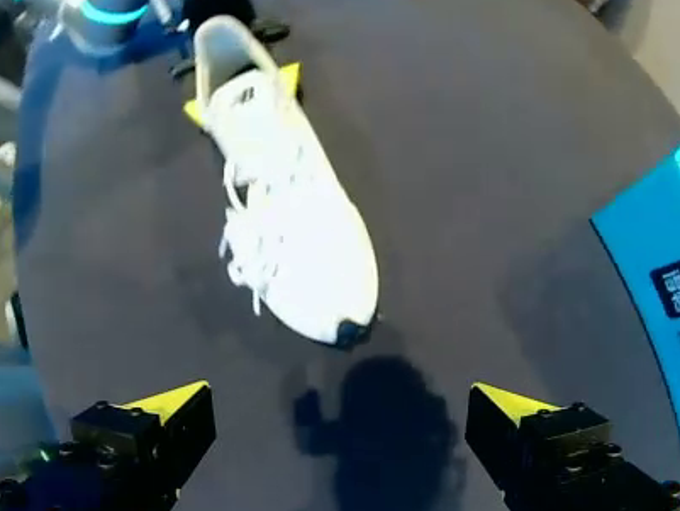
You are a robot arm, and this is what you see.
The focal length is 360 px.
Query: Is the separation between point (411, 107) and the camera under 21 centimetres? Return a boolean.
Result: false
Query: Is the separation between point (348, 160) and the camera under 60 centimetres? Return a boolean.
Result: true
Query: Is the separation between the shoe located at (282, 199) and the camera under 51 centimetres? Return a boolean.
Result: true
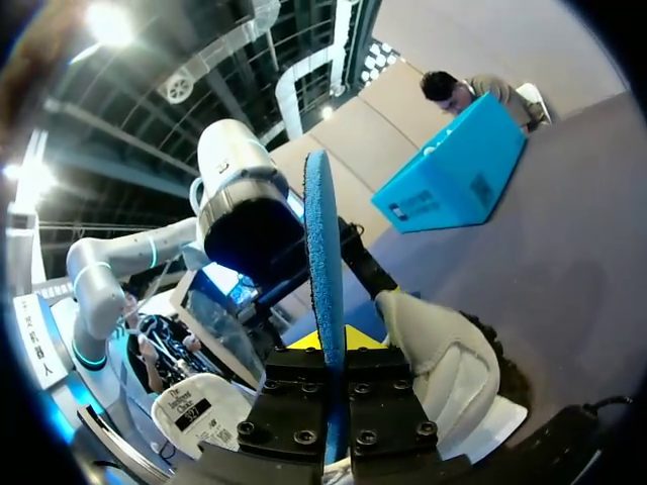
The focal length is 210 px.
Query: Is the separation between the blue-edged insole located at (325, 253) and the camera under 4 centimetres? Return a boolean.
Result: false
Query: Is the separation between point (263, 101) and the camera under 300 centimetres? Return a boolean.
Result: false
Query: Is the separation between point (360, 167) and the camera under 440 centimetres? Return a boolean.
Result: true
